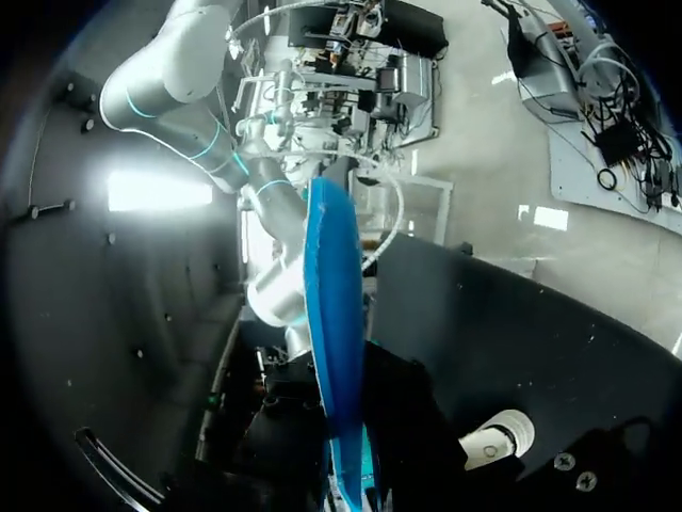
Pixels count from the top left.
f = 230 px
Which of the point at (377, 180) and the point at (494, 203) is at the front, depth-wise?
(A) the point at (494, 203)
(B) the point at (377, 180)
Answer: (A)
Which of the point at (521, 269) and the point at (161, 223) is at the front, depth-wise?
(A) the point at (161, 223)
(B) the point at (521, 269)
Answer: (B)
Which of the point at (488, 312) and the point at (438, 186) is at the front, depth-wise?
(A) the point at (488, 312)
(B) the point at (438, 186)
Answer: (A)
